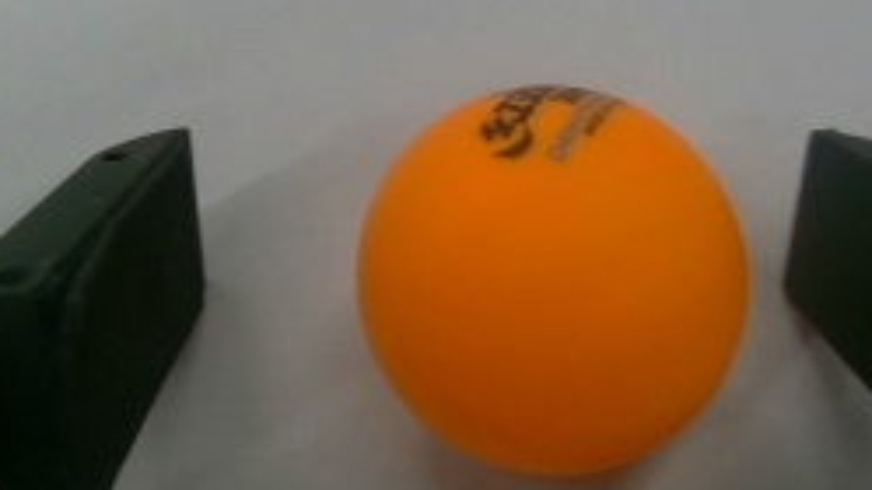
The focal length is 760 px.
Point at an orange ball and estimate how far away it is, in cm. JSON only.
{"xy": [555, 260], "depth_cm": 6.7}
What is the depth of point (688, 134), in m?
0.11
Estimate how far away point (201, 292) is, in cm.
10.1
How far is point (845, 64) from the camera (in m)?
0.12
